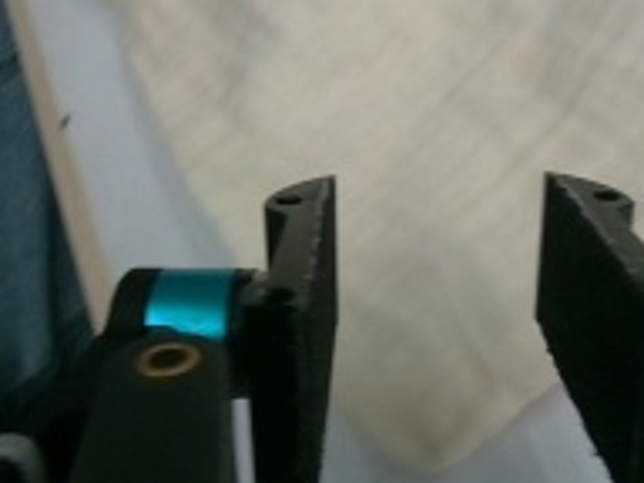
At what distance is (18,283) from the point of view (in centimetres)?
32.5

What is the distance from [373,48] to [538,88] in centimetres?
4.1

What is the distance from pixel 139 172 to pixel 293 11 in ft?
0.188

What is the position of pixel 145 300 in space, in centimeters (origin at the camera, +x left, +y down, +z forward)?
(1.9, 0.6, 8.2)

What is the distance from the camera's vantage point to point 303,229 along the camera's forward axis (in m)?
0.087

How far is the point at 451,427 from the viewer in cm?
13.3

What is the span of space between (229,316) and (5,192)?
27.2cm

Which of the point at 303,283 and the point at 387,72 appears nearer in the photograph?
the point at 303,283

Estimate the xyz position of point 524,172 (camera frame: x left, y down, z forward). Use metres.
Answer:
(-0.043, -0.015, 0.152)

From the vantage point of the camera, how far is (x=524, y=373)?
0.134 meters

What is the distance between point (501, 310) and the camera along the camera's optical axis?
0.461 feet

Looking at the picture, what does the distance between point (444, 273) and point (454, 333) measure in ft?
0.042

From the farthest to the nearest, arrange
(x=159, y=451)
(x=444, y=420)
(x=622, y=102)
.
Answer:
(x=622, y=102), (x=444, y=420), (x=159, y=451)

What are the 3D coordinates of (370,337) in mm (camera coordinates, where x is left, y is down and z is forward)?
(-10, 19, 145)

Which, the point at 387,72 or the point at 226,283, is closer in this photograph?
the point at 226,283

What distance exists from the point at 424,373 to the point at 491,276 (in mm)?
24

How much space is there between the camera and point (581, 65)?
161 mm

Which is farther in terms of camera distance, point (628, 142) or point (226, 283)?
point (628, 142)

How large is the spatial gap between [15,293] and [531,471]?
0.261 meters

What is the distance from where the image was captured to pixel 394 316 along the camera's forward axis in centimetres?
14.5

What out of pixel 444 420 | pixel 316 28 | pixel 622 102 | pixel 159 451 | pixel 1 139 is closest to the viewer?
pixel 159 451

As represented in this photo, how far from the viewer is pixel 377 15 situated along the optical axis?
181mm

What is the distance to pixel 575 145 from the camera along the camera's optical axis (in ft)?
0.501
